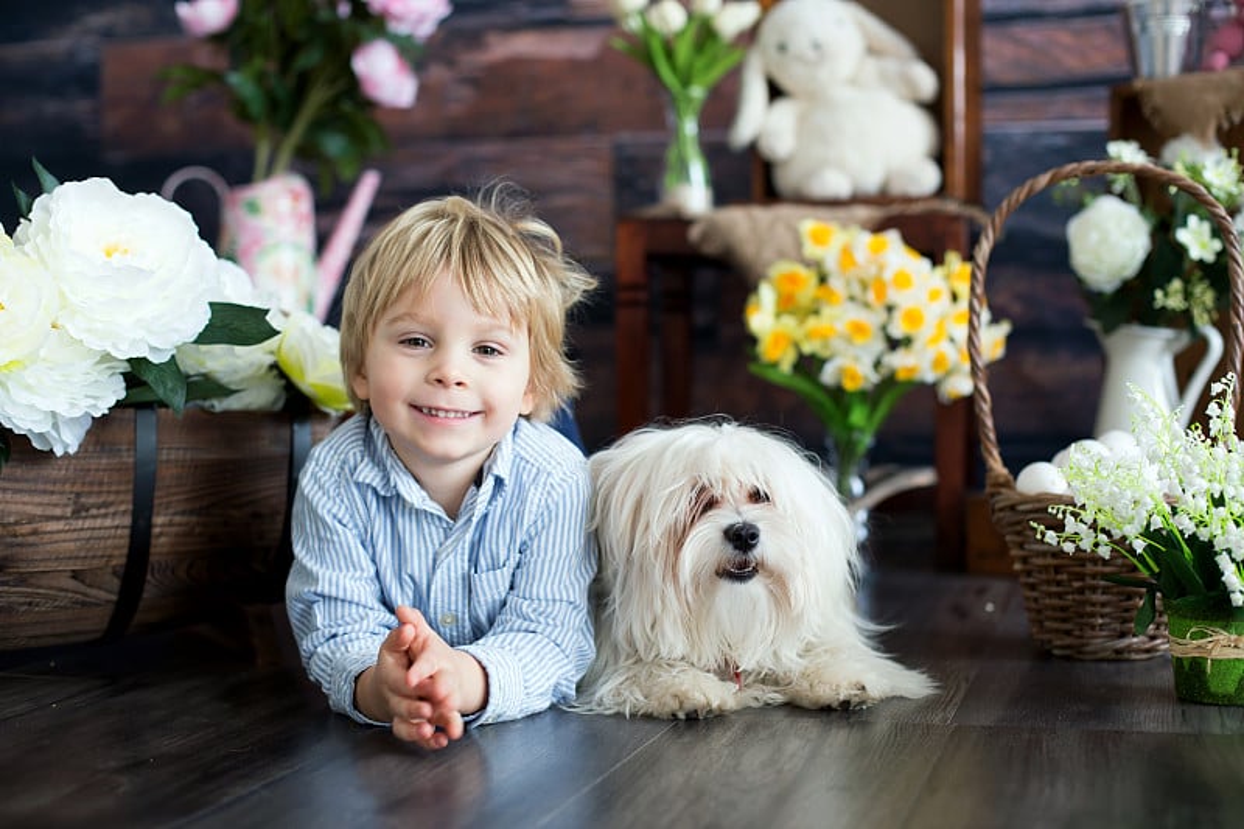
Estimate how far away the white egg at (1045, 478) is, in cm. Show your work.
Edges: (1015, 483), (1067, 483)
Real size ≈ 5.8 cm
Size in the image = 1067 − 1015 = 52 px
Focal length ≈ 1440 px
Depth = focal length × real size ÷ size in the image = 1440 × 5.8 ÷ 52 = 160.6 cm
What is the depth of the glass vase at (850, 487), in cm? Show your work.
Edges: (856, 430), (861, 544)
Real size ≈ 17.0 cm
Size in the image = √((861 − 856)² + (544 − 430)²) = 114 px
Depth = focal length × real size ÷ size in the image = 1440 × 17.0 ÷ 114 = 214.7 cm
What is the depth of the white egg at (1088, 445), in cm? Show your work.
Edges: (1050, 461), (1104, 442)
Real size ≈ 6.0 cm
Size in the image = √((1104 − 1050)² + (461 − 442)²) = 57 px
Depth = focal length × real size ÷ size in the image = 1440 × 6.0 ÷ 57 = 151.6 cm
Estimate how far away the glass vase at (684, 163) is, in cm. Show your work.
Edges: (687, 97), (687, 216)
Real size ≈ 20.6 cm
Size in the image = 216 − 97 = 119 px
Depth = focal length × real size ÷ size in the image = 1440 × 20.6 ÷ 119 = 249.3 cm
